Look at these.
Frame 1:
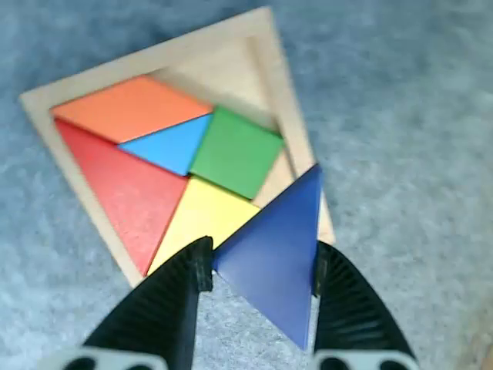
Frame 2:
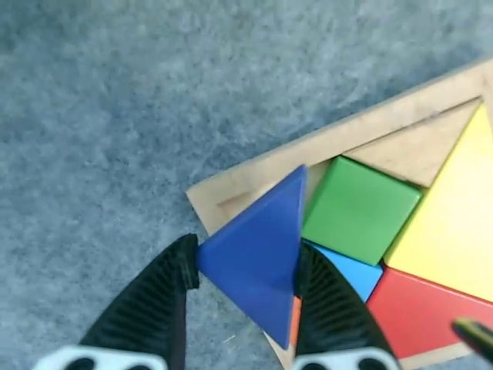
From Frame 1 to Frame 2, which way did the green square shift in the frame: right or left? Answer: right
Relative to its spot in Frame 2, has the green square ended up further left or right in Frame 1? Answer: left
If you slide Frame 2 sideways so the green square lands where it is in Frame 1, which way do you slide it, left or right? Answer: left
